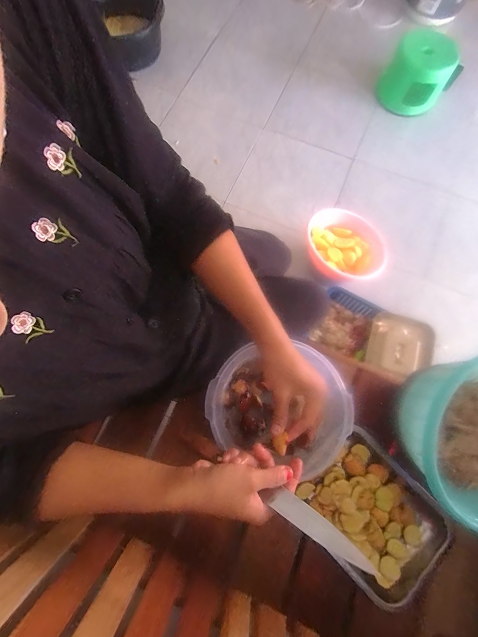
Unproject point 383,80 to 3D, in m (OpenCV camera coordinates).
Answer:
(0.626, -1.031, 1.258)

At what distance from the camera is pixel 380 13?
1495mm

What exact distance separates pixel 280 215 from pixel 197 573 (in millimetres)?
1086

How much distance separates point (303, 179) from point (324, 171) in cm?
9.2

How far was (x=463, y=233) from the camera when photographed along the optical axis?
46.12 inches

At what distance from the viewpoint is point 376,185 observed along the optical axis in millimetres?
1163

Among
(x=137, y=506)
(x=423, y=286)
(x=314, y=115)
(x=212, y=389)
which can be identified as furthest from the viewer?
(x=314, y=115)

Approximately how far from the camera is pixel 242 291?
36.0 centimetres

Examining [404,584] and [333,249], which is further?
[333,249]

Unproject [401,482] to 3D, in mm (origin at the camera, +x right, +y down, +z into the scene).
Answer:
(285, 288, 509)

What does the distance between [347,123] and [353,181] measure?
0.299m

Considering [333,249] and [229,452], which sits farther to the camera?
[333,249]

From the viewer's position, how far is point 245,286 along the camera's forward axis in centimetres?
36.0

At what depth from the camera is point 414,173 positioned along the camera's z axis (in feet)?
3.911

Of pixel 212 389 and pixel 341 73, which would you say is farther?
pixel 341 73

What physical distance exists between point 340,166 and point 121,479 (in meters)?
1.274

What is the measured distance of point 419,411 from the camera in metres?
0.392

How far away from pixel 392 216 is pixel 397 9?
3.841 feet

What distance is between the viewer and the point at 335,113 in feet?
4.188

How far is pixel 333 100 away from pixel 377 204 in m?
0.565

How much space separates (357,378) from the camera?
23.01 inches

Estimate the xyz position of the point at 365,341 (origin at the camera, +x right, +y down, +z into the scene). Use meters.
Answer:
(0.407, 0.073, 0.937)

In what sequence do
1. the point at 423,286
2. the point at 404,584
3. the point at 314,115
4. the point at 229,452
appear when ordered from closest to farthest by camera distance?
the point at 229,452 → the point at 404,584 → the point at 423,286 → the point at 314,115
